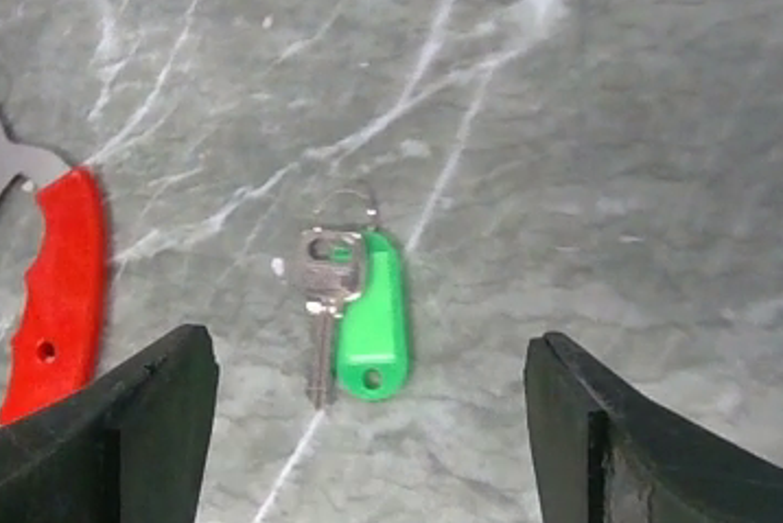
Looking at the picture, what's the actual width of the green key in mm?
18 mm
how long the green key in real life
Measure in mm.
49 mm
